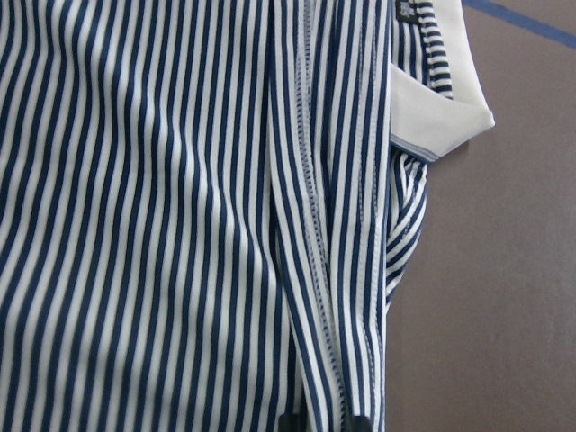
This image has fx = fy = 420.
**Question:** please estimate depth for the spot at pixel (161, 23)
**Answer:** Approximately 8 in.

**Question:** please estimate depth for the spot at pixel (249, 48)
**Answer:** Approximately 8 in.

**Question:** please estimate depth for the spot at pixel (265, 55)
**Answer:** Approximately 8 in.

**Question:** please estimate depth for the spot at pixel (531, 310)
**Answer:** Approximately 8 in.

